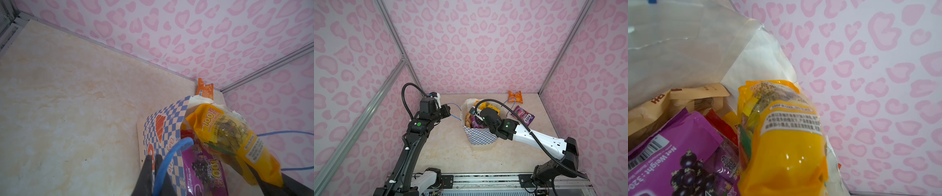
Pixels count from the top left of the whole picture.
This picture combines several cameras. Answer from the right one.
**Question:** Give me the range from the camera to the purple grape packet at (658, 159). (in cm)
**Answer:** 12.8

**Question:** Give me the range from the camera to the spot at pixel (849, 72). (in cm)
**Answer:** 47.4

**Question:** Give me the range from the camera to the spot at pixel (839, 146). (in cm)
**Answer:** 61.2

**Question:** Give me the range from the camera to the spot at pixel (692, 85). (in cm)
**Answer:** 20.4

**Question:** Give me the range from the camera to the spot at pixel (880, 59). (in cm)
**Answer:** 42.0

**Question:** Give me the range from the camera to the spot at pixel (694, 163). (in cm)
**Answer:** 14.4

